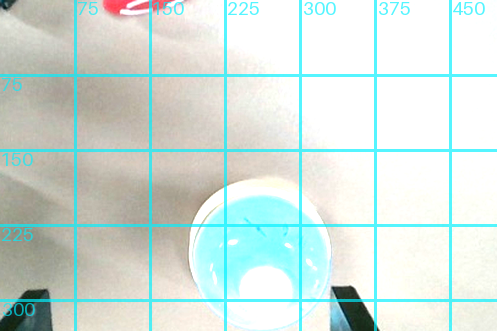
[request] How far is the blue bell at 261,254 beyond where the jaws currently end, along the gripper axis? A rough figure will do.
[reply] 1 in.
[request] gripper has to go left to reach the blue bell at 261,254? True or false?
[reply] False.
